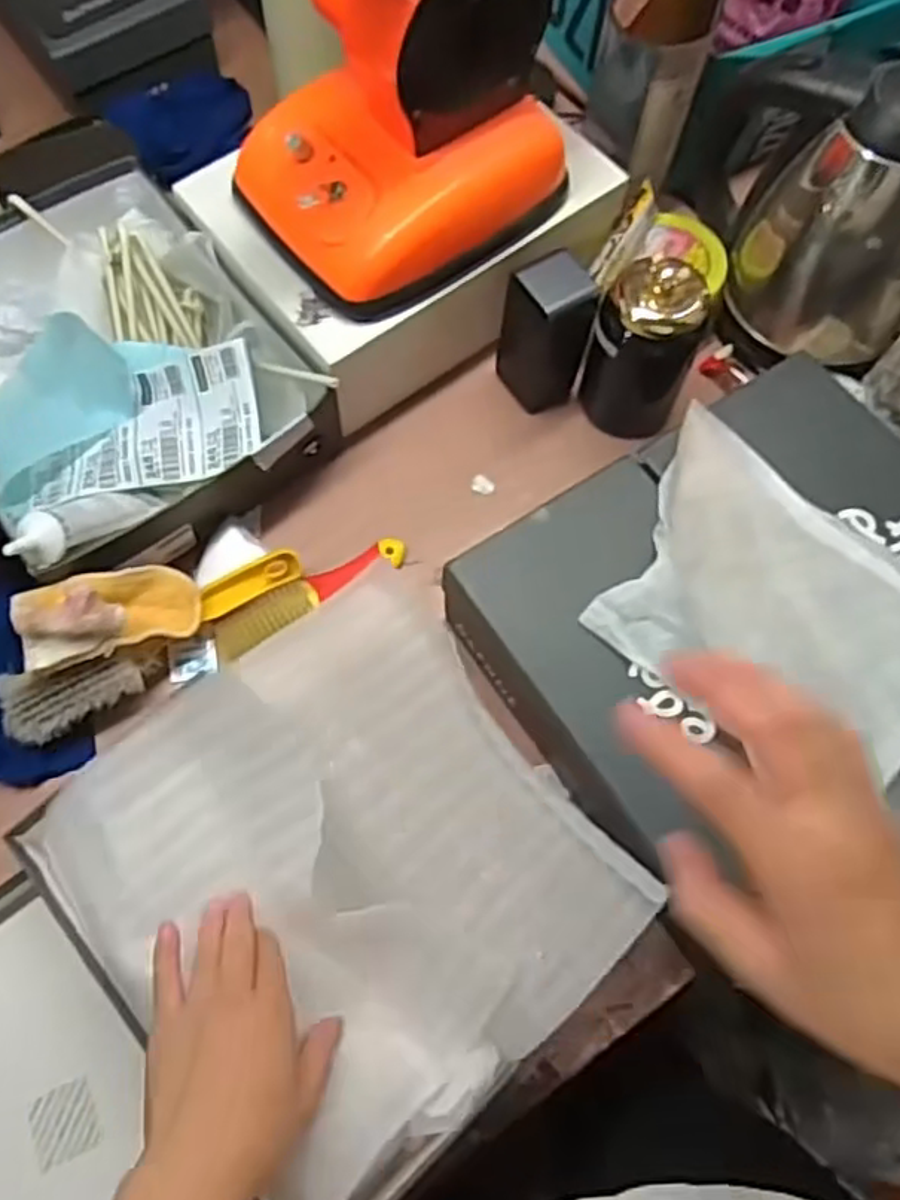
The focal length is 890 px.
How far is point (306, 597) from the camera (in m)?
0.674
